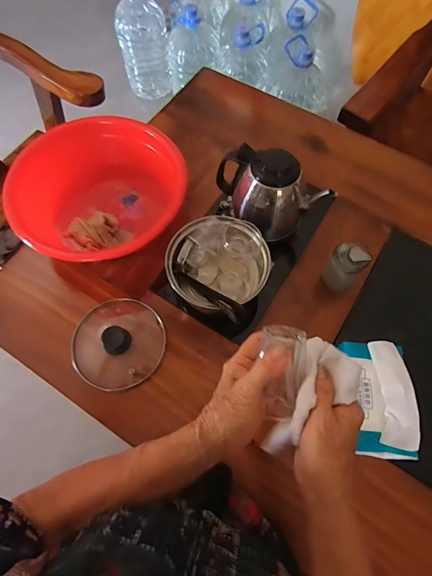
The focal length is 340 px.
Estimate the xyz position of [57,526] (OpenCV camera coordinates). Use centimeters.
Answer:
(-13.3, 20.0, 28.7)

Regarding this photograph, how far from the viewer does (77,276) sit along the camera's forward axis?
24.31 inches

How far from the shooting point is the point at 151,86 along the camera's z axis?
6.012 ft

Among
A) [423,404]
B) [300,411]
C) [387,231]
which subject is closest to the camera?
[300,411]

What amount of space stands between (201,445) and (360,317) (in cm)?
39.0

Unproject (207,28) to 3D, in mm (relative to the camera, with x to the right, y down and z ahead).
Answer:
(-37, -1063, 1401)

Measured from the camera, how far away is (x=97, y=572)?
22.6 cm

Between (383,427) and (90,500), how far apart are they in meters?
0.376

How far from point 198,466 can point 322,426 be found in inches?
4.75

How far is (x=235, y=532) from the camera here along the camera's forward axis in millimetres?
331

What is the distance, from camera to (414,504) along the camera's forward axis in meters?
0.505

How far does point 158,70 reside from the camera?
1749 mm

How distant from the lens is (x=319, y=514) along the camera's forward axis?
0.285m

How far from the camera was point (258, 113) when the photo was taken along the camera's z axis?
823mm

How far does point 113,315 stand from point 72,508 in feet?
1.206

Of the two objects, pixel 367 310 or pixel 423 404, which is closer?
pixel 423 404

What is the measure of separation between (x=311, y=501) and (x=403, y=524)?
32.9cm

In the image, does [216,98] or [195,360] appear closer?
[195,360]

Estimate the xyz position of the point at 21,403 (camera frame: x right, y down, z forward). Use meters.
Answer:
(-0.643, 0.380, 1.131)

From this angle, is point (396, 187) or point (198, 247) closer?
point (198, 247)

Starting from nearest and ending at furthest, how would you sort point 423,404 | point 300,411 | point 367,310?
point 300,411 → point 423,404 → point 367,310

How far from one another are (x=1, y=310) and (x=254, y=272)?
1.441 feet

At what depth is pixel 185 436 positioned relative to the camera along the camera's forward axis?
321 millimetres
